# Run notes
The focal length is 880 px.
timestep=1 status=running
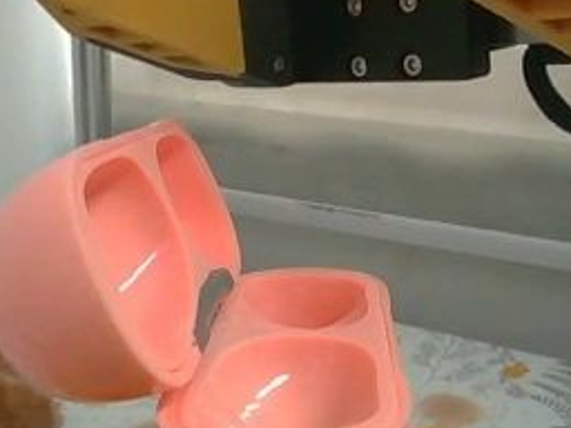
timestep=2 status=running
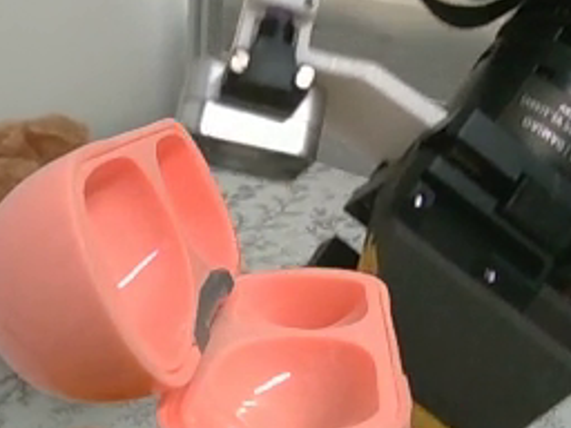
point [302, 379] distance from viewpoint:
76 mm.
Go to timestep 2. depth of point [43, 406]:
521 mm.
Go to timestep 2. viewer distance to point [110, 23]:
944 mm.
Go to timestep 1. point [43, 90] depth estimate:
945 mm.
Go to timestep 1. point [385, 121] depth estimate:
886 mm.
